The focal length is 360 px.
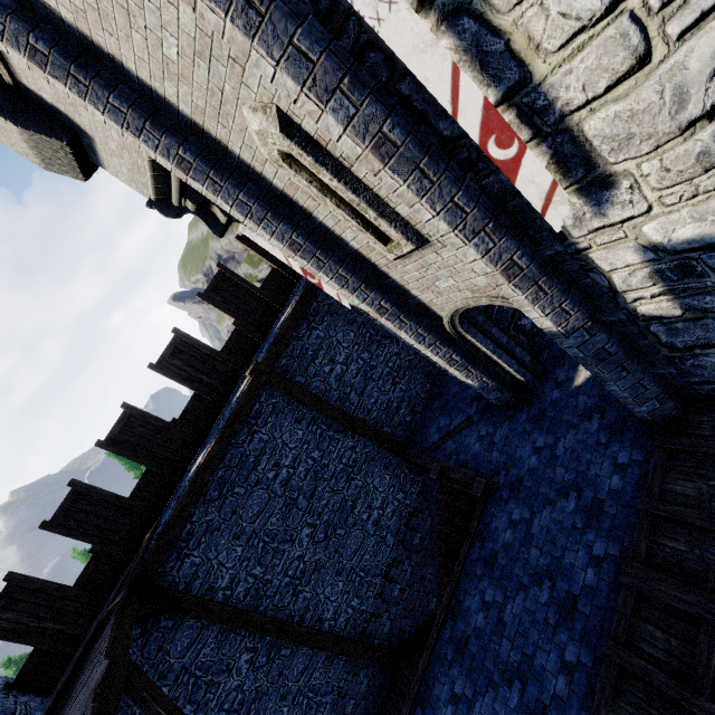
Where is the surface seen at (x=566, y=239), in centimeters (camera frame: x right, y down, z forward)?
(236, -133, 404)

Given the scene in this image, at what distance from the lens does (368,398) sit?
1012 cm

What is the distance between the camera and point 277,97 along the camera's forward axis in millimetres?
4035

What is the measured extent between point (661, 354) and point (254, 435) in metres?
7.95

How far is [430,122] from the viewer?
3.53 meters

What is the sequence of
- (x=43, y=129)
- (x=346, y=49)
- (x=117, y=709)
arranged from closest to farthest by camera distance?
(x=346, y=49)
(x=117, y=709)
(x=43, y=129)

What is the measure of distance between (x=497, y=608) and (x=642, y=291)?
560cm

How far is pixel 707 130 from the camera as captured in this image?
8.69 feet

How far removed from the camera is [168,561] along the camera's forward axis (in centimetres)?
777

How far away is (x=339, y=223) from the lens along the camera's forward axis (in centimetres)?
570

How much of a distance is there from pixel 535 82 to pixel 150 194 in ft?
22.1

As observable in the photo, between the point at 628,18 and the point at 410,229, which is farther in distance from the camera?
the point at 410,229

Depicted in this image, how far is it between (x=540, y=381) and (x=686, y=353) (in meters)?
3.23

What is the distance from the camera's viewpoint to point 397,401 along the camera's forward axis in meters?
10.5

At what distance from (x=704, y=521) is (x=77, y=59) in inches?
400

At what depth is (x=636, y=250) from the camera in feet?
12.3

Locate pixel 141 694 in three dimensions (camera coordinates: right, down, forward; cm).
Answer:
(-317, 493, 523)

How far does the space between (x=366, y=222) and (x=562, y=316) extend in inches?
115

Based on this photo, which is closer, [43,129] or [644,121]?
[644,121]

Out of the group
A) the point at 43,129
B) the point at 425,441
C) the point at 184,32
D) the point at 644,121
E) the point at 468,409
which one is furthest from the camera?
the point at 425,441

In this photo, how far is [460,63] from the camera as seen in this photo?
2.95 m

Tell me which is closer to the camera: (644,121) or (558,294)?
(644,121)

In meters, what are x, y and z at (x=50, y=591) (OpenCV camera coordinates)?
(-6.51, 4.97, 7.59)
